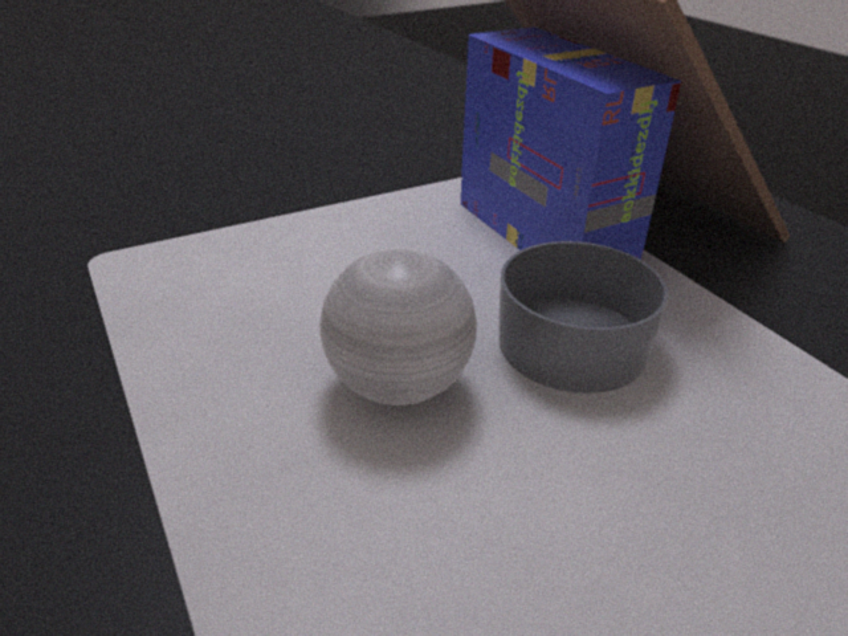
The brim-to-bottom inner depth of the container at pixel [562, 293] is 28 mm.
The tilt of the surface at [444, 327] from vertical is 27°.
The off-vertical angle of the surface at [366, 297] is 52°.
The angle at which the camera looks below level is 35°.
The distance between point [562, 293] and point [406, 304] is 111 mm.
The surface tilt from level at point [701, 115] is 46°.
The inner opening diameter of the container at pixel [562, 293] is 62 mm.
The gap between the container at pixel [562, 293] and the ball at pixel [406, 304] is 16 mm.
